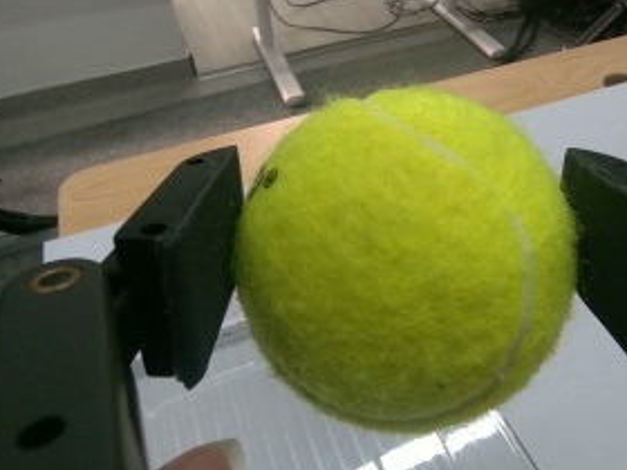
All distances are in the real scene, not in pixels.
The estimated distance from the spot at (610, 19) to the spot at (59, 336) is 1.8 m.
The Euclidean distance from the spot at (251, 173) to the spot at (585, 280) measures 0.4 m.
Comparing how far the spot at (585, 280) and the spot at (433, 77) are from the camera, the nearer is the spot at (585, 280).
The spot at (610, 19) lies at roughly 1.4 m from the camera.
